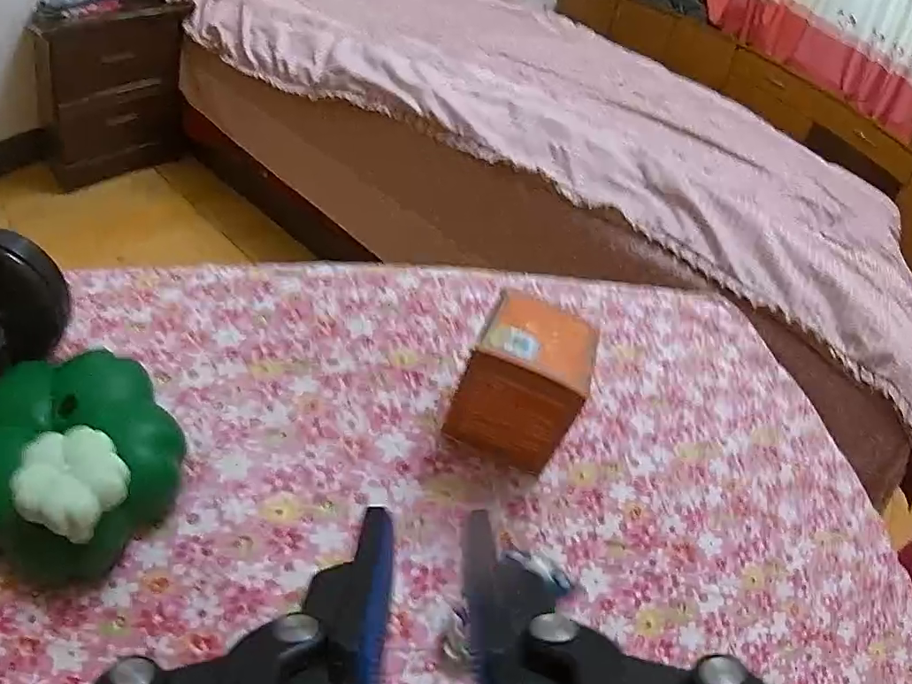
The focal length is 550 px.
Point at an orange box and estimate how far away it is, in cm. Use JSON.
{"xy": [523, 388], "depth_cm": 18.6}
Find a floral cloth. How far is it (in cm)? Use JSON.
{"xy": [705, 512], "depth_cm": 21.5}
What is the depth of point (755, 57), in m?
2.110
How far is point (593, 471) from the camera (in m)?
0.220
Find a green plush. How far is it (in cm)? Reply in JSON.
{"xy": [105, 393], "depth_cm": 16.7}
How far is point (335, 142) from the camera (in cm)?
98.5
